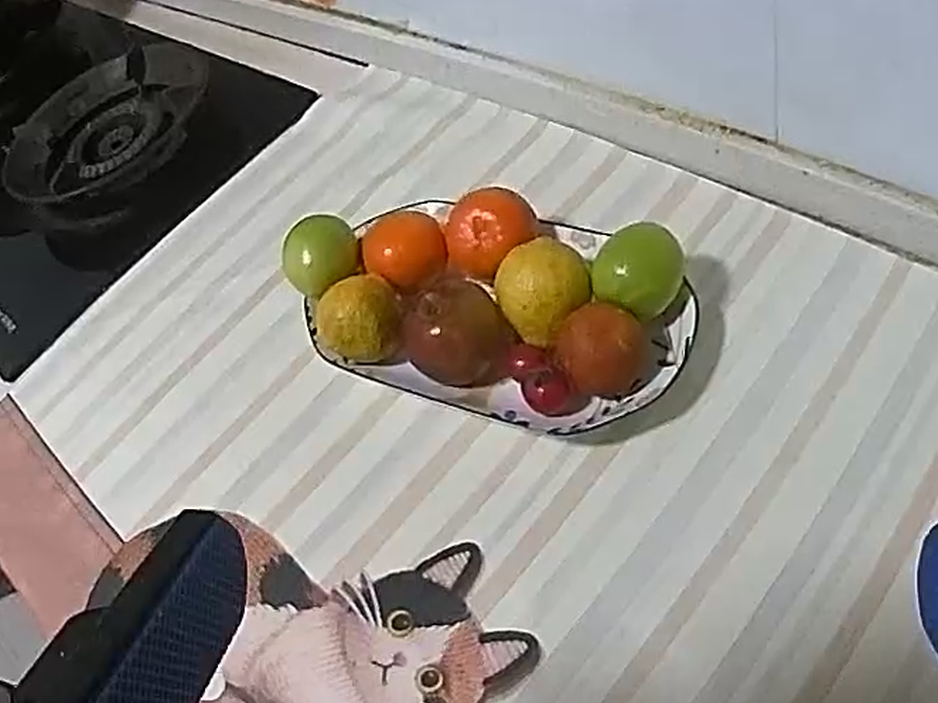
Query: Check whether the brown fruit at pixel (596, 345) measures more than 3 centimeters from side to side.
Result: yes
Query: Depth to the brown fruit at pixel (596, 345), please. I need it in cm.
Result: 50.1 centimeters
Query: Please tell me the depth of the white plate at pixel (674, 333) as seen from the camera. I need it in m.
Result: 0.542 meters
